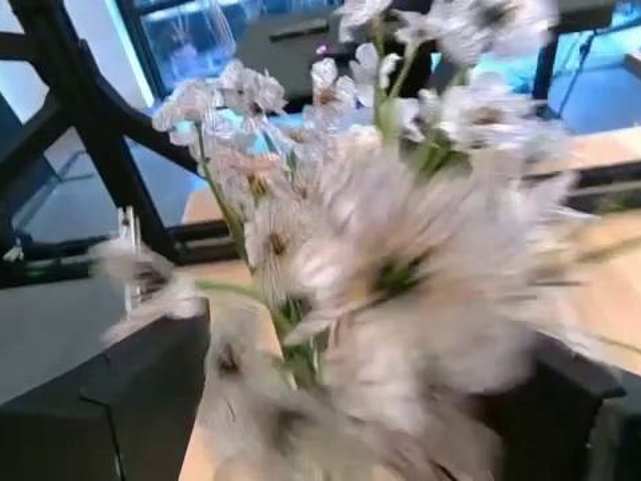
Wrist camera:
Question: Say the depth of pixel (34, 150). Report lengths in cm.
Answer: ~57.4 centimetres.

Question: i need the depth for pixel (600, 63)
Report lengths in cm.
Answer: ~273.3 centimetres.

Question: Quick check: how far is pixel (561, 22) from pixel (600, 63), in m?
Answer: ~2.451 metres.

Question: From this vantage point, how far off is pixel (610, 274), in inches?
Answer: ~18.9 inches.

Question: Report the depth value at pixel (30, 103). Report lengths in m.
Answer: ~2.567 metres.

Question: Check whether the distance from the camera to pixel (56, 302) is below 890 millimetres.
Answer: No.

